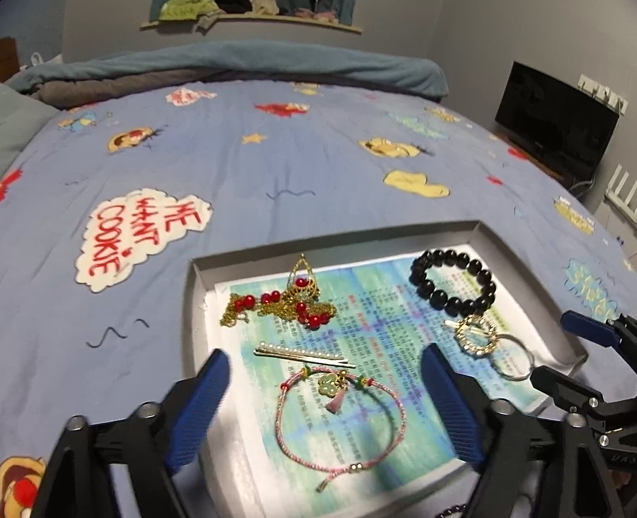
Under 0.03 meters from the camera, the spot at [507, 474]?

no

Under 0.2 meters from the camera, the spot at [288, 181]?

no

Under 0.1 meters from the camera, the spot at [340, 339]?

no

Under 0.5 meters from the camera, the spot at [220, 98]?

no

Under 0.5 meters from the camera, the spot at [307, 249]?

yes

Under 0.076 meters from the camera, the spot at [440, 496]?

no

